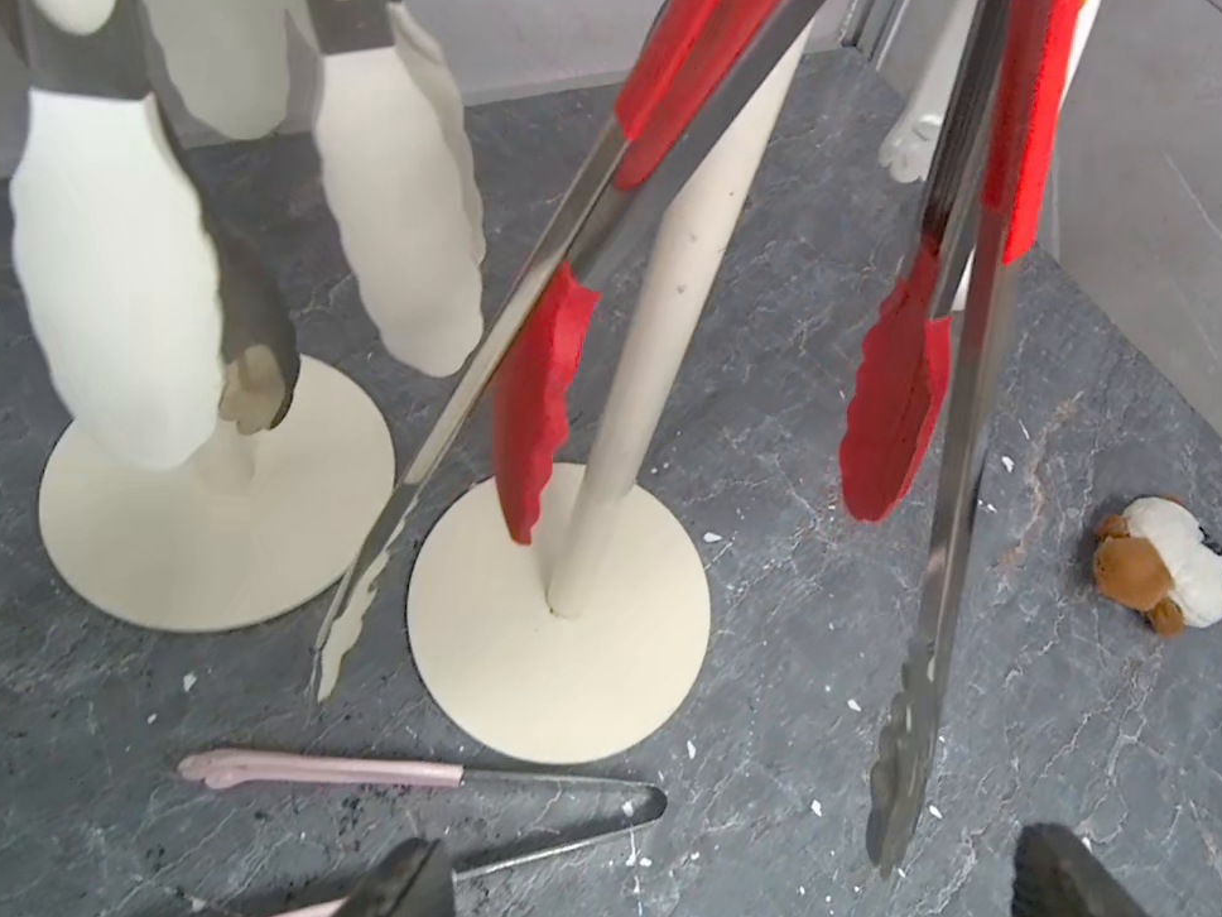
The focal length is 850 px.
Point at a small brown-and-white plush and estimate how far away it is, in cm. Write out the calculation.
Pixel: (1159, 561)
Edges: (1113, 599), (1215, 544)
Span in pixels = √((1215 - 1113)² + (599 - 544)²) = 116 px
Real span ≈ 6.9 cm
Distance from the camera = focal length × real span / span in pixels = 850 × 6.9 / 116 = 50.6 cm
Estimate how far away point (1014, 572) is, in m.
0.487
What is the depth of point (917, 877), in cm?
37.7
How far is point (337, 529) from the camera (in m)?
0.386
